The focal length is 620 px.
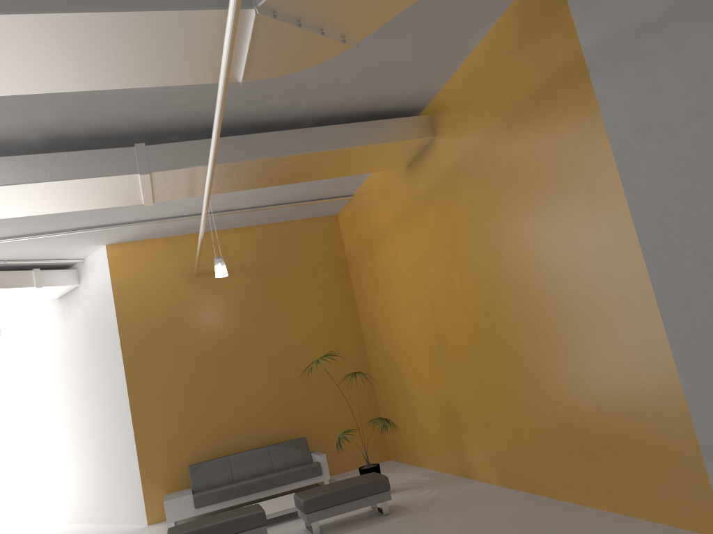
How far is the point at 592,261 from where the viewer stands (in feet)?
16.5

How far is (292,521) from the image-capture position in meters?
7.62

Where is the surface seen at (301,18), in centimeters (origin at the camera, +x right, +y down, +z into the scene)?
(-38, -175, 435)

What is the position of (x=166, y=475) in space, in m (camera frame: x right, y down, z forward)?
(-2.99, 3.29, 9.69)

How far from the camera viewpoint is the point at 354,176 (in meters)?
9.46

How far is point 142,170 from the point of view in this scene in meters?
6.23

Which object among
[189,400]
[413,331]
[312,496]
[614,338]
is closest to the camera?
[614,338]

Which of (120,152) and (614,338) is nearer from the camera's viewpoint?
(614,338)

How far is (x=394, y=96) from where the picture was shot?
22.7ft

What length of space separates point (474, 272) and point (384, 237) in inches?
106

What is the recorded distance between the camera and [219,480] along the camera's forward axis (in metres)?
9.43

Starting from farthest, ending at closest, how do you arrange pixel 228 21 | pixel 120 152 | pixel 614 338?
pixel 120 152 > pixel 614 338 > pixel 228 21

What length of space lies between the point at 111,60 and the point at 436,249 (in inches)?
177

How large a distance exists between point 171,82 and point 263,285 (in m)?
6.22

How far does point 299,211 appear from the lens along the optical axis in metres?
10.7

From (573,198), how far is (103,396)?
8.48 m

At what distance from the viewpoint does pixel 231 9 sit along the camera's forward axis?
351 centimetres

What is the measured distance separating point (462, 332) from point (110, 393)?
6.18m

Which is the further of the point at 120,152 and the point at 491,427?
the point at 491,427

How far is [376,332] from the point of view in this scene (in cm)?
1038

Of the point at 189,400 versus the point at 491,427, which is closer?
the point at 491,427

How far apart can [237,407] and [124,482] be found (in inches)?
83.7

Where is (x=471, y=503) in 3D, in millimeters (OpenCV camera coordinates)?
(1230, 2530, 6589)
